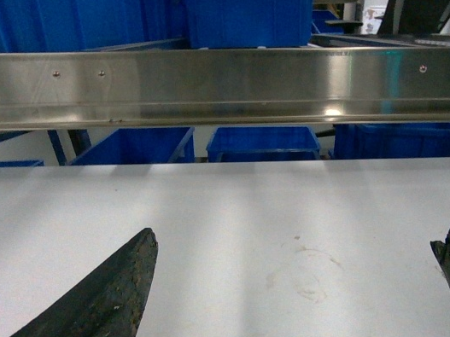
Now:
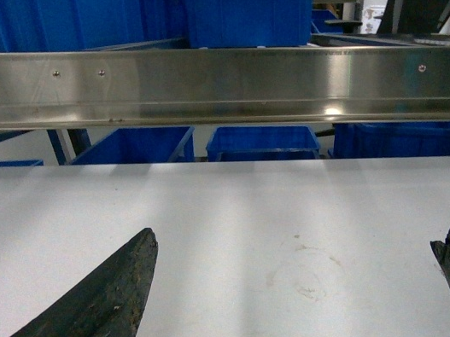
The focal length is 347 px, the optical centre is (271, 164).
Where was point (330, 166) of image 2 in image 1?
[330, 167]
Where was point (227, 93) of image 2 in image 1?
[228, 94]
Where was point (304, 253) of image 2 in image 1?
[304, 254]
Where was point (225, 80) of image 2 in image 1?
[225, 81]
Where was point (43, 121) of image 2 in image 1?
[43, 122]
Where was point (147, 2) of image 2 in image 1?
[147, 3]
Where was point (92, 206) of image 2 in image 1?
[92, 206]
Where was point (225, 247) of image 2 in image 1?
[225, 248]
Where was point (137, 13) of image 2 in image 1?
[138, 13]
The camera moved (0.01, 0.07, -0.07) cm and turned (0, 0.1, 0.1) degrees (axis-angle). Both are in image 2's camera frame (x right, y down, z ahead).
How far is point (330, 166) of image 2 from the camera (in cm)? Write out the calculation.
In image 1: (330, 167)
Lens distortion: small
Without the rotation = (330, 167) rotated by (0, -0.1, -0.1) degrees = (329, 167)
Parallax in x = 329 - 330 = -1 px, too small to triangulate
Depth ≈ 53.2 cm
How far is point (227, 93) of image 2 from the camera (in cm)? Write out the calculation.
In image 1: (228, 94)
Lens distortion: small
Without the rotation = (228, 94) rotated by (0, -0.1, -0.1) degrees = (227, 94)
Parallax in y = 94 - 93 = 1 px, too small to triangulate
Depth ≈ 45.3 cm
